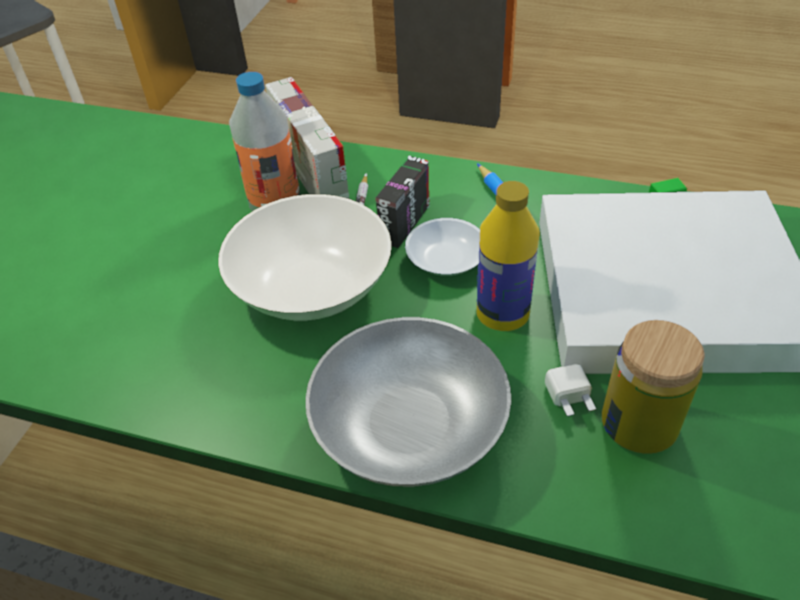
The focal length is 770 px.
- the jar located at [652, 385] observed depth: 64 cm
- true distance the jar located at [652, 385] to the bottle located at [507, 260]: 18 cm
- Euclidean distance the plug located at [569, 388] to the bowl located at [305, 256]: 35 cm
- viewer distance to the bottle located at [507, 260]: 74 cm
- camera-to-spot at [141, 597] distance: 44 cm
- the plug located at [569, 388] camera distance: 73 cm
